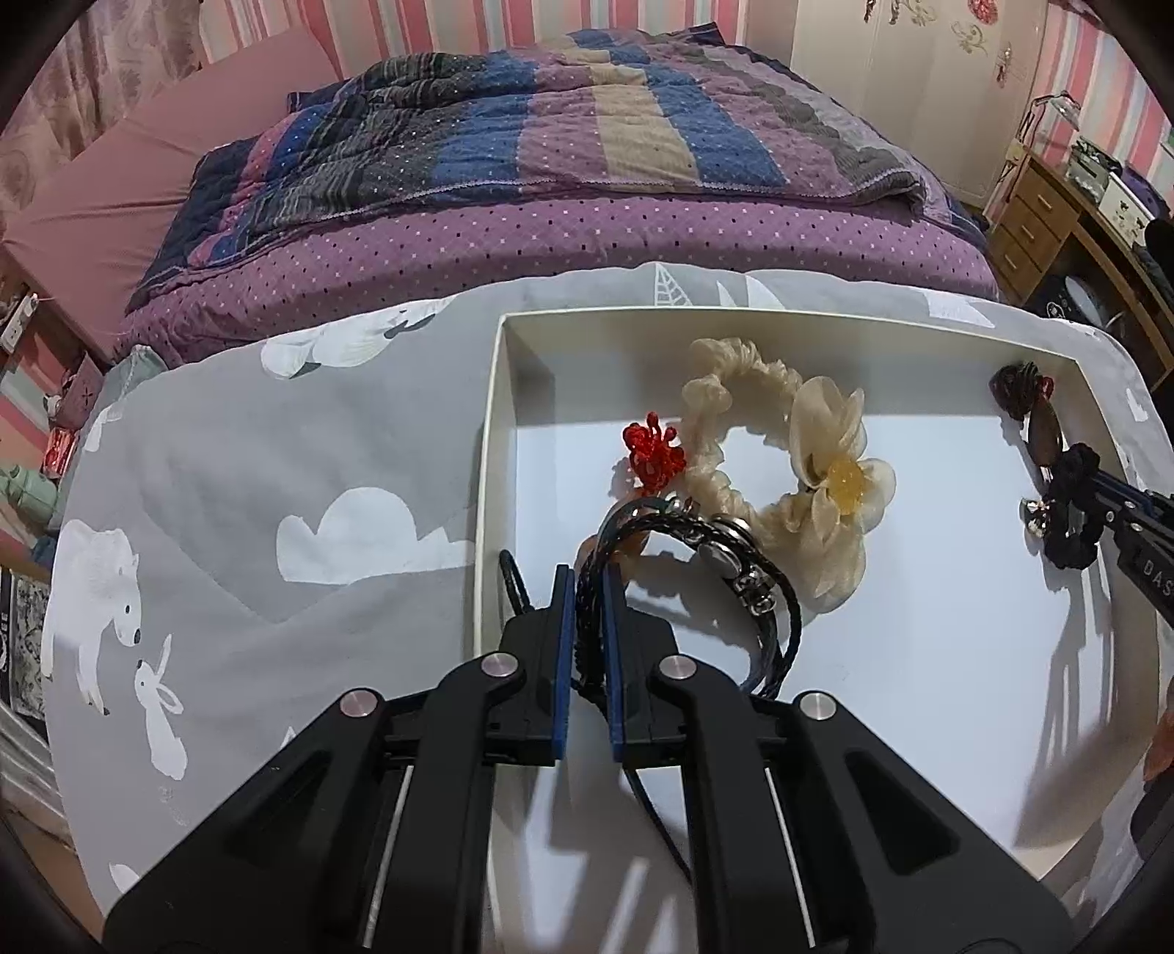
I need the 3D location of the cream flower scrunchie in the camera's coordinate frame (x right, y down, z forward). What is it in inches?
[2.6, -0.2, 4.8]

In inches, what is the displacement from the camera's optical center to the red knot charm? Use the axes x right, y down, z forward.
[0.8, -0.2, 5.4]

